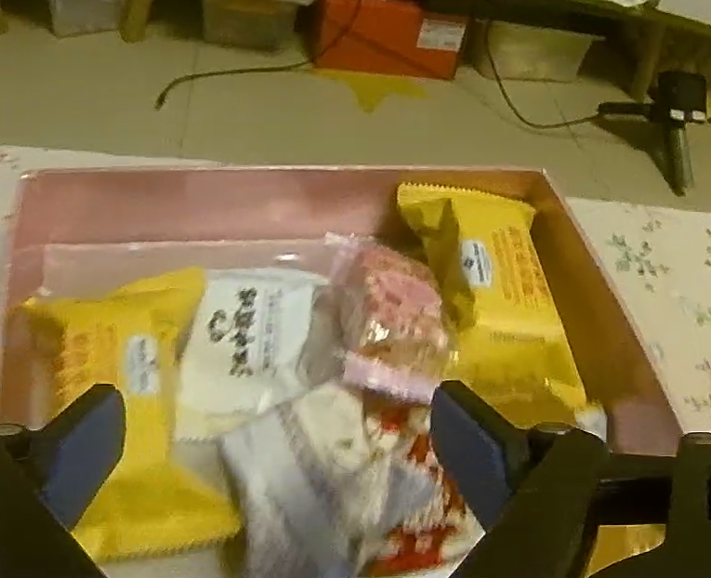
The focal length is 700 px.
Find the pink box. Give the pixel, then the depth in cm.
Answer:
[595,280], 30.6 cm

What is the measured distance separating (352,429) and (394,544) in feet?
0.13

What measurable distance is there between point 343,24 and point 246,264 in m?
0.76

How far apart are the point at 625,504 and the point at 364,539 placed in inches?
4.91

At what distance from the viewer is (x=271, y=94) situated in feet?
3.19

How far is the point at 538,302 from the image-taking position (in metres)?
0.29

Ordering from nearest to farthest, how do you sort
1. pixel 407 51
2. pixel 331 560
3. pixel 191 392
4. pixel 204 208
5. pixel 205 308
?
pixel 331 560
pixel 191 392
pixel 205 308
pixel 204 208
pixel 407 51

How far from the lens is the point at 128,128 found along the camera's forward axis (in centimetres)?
86.7

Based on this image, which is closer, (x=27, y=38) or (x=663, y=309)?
(x=663, y=309)

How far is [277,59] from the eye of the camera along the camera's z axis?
3.374 feet

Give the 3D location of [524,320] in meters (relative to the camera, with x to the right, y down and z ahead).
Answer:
(0.070, 0.013, 0.280)

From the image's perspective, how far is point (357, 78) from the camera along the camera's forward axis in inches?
40.87

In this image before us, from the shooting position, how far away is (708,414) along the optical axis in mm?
322

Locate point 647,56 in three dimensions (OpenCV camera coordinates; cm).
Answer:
(51.8, -39.1, 108.8)

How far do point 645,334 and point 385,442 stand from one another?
18.9 centimetres

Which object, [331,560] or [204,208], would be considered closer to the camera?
[331,560]

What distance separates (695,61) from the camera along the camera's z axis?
116.9 cm

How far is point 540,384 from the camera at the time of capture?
284 mm
